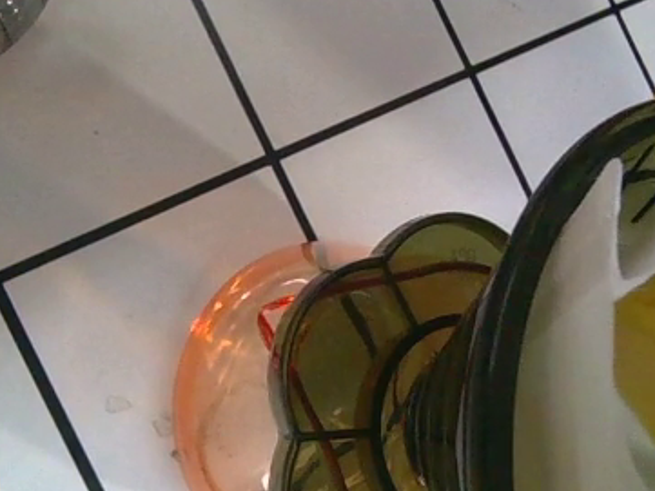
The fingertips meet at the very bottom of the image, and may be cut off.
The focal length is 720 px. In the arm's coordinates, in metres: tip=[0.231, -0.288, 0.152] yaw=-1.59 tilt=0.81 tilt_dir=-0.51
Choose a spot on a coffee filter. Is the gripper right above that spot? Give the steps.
Coffee filter: pixel (586, 423)
Spot straight below the gripper: (120, 418)
Gap right in the image ≈ 0.021 m
Gap up in the image ≈ 0.007 m
Image right, in the arm's axes = (cos(yaw), sin(yaw)) = (cos(-1.59), sin(-1.59)) = (-0.019, -1.000)
Image up, in the arm's axes = (-sin(yaw), cos(yaw)) = (1.000, -0.019)
Move = gap right × image right + gap up × image up = 0.021 × (-0.019, -1.000) + 0.007 × (1.000, -0.019) = (0.007, -0.021) m
Goal = tip + move = (0.231, -0.288) + (0.007, -0.021) = (0.238, -0.309) m
Distance to move = √(0.007² + (-0.021)²) = 0.022 m
Lined up (within 0.02 m)? 0.022 ≥ 0.02, so no
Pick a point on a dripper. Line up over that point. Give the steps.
Dripper: pixel (360, 441)
Spot straight below the gripper: (120, 418)
Gap right in the image ≈ 0.034 m
Gap up in the image ≈ -0.001 m
Image right, in the arm's axes = (cos(yaw), sin(yaw)) = (cos(-1.59), sin(-1.59)) = (-0.019, -1.000)
Image up, in the arm's axes = (-sin(yaw), cos(yaw)) = (1.000, -0.019)
Move = gap right × image right + gap up × image up = 0.034 × (-0.019, -1.000) + (-0.001) × (1.000, -0.019) = (-0.002, -0.034) m
Goal = tip + move = (0.231, -0.288) + (-0.002, -0.034) = (0.229, -0.322) m
Distance to move = √((-0.002)² + (-0.034)²) = 0.034 m
Lined up before the move (within 0.02 m)? 0.034 ≥ 0.02, so no
